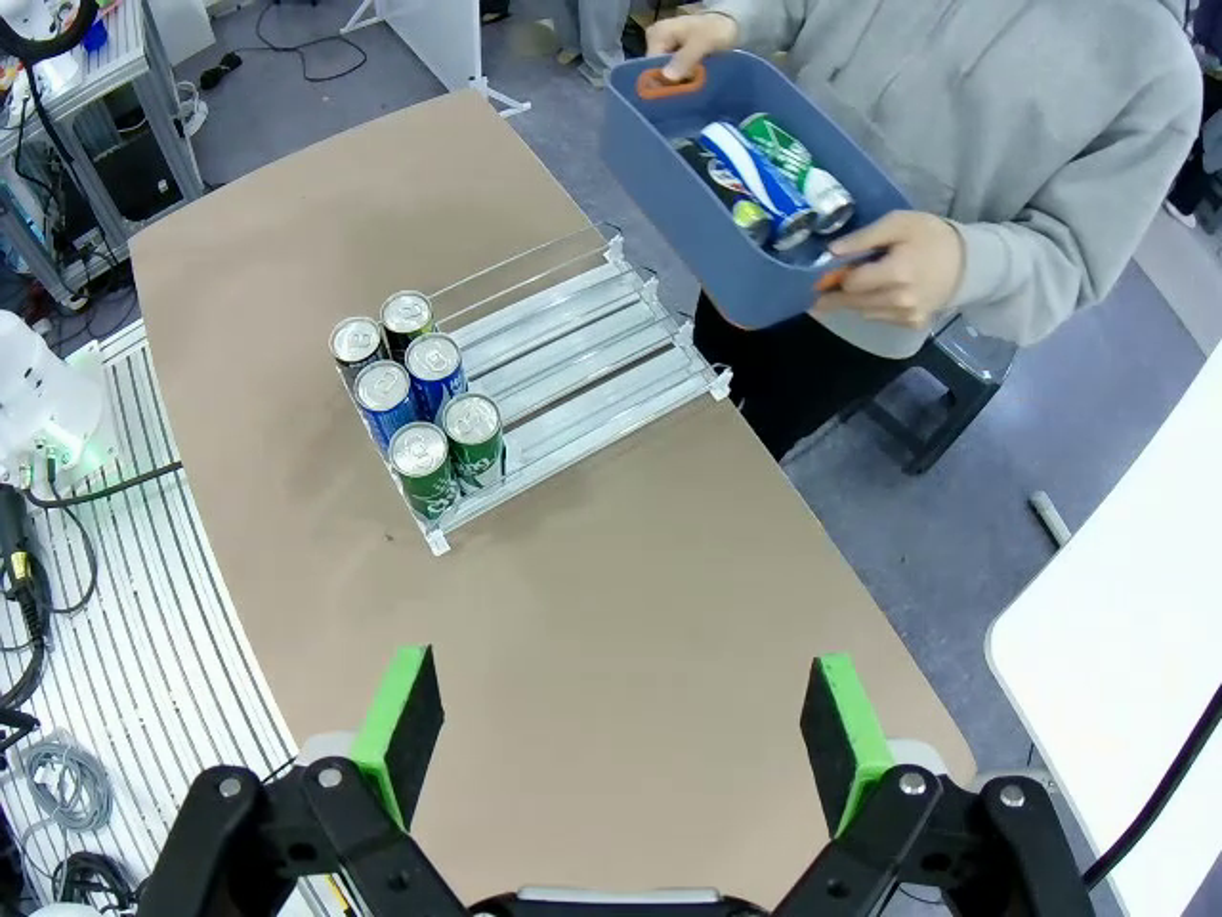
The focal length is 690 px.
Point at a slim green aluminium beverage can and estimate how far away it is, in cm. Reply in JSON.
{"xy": [468, 419], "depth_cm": 59.1}
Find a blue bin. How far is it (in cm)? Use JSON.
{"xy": [757, 287], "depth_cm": 55.5}
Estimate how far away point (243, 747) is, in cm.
70.5
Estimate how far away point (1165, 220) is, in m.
2.547
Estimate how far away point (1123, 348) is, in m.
2.116
